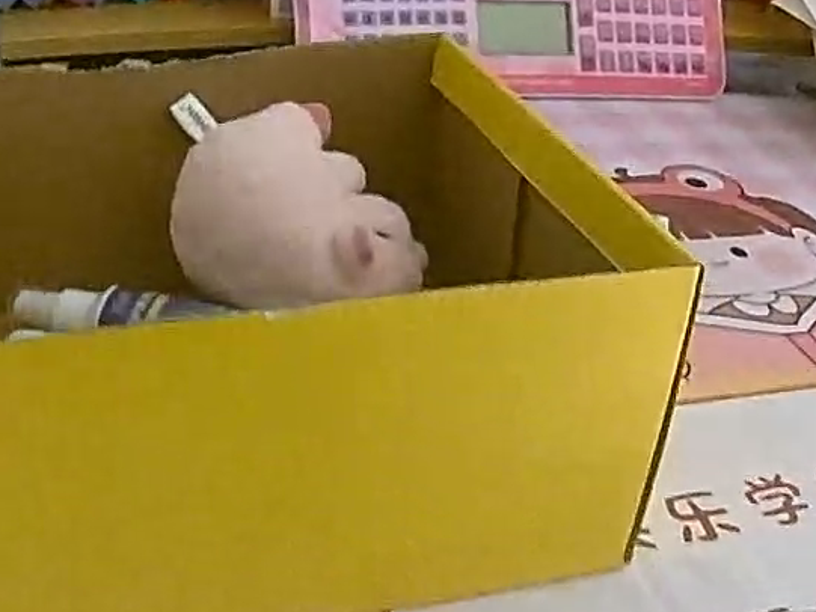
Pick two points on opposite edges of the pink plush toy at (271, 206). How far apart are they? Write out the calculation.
Real span ≈ 7.9 cm
Edge pixels: (170, 220), (371, 194)
Span in the image = sqrt((371 - 170)^2 + (220 - 194)^2) = 203 px
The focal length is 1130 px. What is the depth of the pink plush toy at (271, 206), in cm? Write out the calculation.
Distance = focal length * real span / span in the image = 1130 * 7.9 / 203 = 44.0 cm
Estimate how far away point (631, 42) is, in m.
0.721
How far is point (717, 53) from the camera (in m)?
0.730
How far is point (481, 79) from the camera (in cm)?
42.1
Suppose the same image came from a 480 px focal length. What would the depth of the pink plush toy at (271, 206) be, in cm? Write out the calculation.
Distance = focal length * real span / span in the image = 480 * 7.9 / 203 = 18.7 cm
